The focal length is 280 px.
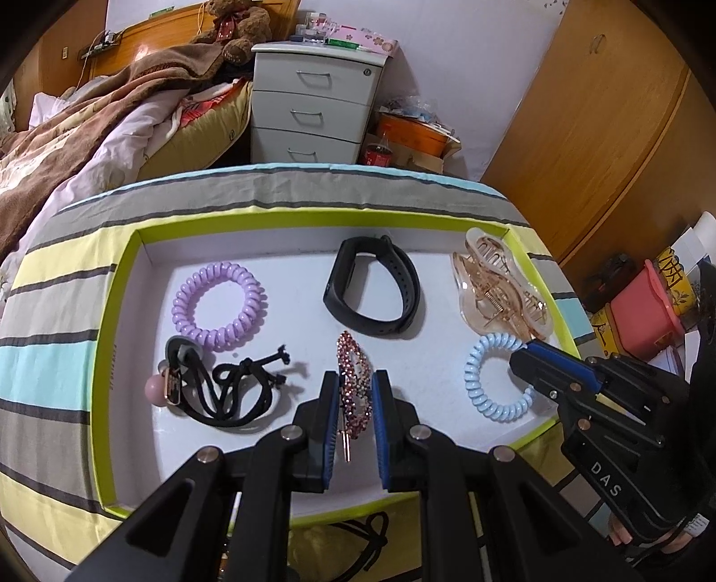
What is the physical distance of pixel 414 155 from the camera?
3.147ft

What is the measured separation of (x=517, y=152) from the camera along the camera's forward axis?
84.4 centimetres

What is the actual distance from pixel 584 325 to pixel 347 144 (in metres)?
0.840

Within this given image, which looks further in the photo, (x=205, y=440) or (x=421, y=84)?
(x=421, y=84)

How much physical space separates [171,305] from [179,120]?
0.685 metres

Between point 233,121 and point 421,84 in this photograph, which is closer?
point 233,121

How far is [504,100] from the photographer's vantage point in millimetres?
848

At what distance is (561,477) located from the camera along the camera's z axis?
0.413ft

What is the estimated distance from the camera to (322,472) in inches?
2.50

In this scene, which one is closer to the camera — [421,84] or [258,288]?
[258,288]

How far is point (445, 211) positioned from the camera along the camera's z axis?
0.248m

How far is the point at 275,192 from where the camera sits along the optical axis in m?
0.207

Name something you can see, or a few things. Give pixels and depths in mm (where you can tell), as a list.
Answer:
- brown blanket (67, 148)
- pink rhinestone hair clip (354, 381): 125 mm
- grey three-drawer cabinet (313, 103): 669 mm
- pink bead (156, 389): 95 mm
- wooden wardrobe (604, 134)
- black rubber fitness band (374, 287)

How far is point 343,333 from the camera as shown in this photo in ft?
0.468

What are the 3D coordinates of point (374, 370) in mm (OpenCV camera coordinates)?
(11, 33, 143)

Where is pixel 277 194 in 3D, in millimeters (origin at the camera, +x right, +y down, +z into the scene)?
(-63, -94, 207)

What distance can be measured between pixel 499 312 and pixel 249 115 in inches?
37.08

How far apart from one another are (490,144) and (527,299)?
1322mm
